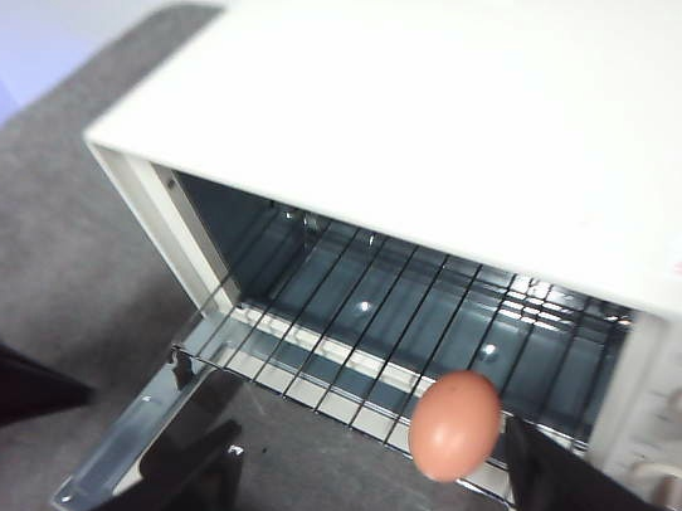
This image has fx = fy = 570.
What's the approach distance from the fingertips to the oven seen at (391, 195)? 5 inches
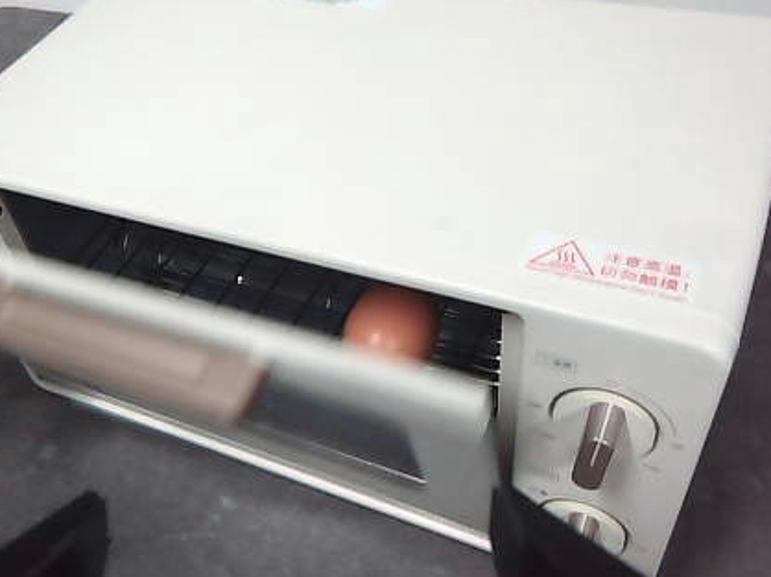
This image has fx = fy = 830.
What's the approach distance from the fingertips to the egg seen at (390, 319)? 10 inches
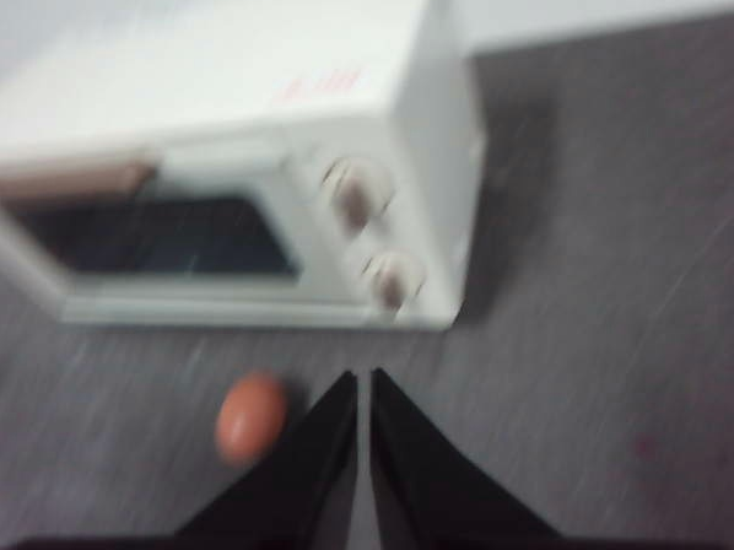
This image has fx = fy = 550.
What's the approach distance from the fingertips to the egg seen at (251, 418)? 7 inches
